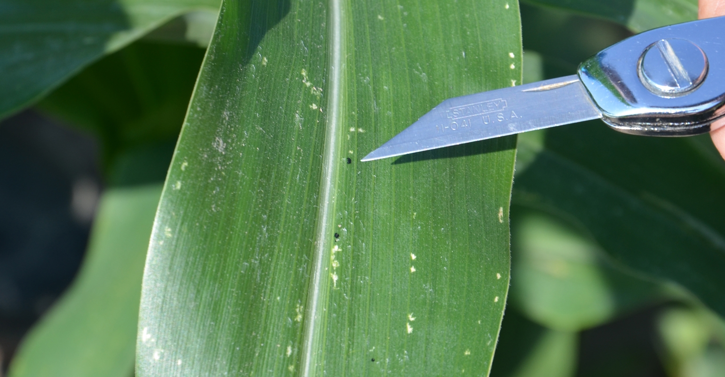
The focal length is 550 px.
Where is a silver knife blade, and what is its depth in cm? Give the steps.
Position in the image: (494, 116)
Endpoints: (361, 159), (587, 94)
Span in pixels = √((587 - 361)² + (159 - 94)²) = 235 px
True span ≈ 5.1 cm
Distance = focal length × true span / span in pixels = 550 × 5.1 / 235 = 11.9 cm
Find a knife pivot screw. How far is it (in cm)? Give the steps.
Position in the image: (672, 68)
Endpoints: (639, 72), (707, 62)
Span in pixels = √((707 - 639)² + (72 - 62)²) = 69 px
True span ≈ 1.5 cm
Distance = focal length × true span / span in pixels = 550 × 1.5 / 69 = 12.0 cm
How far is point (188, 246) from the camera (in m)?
0.112
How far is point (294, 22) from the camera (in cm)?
12.9
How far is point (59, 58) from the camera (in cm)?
18.0
